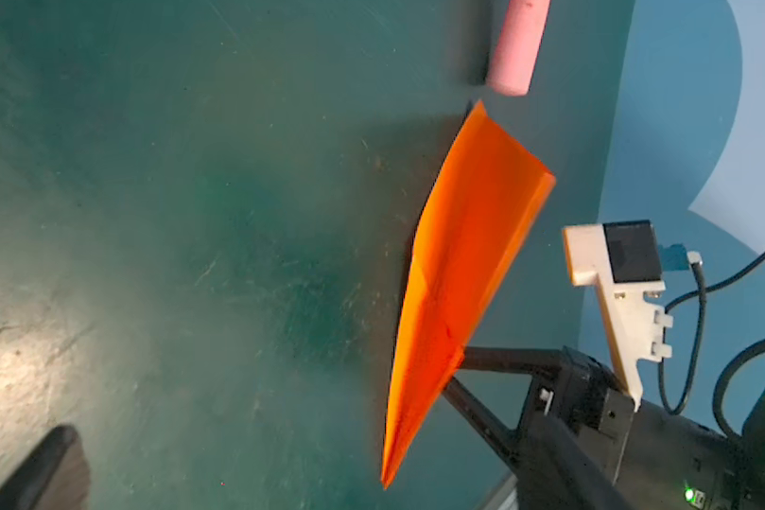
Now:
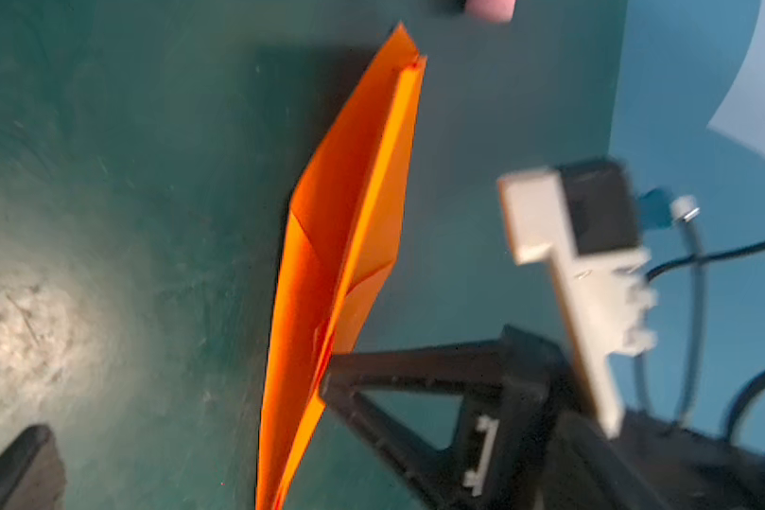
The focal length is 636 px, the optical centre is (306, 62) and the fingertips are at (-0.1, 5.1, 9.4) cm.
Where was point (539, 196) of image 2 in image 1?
[590, 236]
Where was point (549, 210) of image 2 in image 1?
[597, 247]
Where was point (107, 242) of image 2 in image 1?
[200, 254]
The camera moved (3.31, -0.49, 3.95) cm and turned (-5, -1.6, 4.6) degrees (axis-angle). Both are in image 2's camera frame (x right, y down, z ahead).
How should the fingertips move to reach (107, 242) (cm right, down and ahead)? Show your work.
Same point in image 1: (200, 254)
Lens distortion: small
Corrected for the turn = (200, 254) rotated by (5, 1.6, -4.6) degrees = (233, 201)
Disparity in x = 233 - 107 = 126 px
Pixels from centre = 233 - 306 = -73 px
Depth = (focal length * move right - pixels from centre * move ahead) / disparity = (636 * 3.31 - (-73) * 3.95) / 126 = (2105.16 - (-288.35)) / 126 = 2393.51 / 126 = 19.0 cm
Right of the camera: about -5.9 cm
Down from the camera: about 5.0 cm
From the fingertips = (right, down, depth) - fingertips = (-5.9, 5.0, 19.0) - (-0.1, 5.1, 9.4) = (-5.8, -0.1, 9.6) cm
Would the fingertips close on that exact spot? no
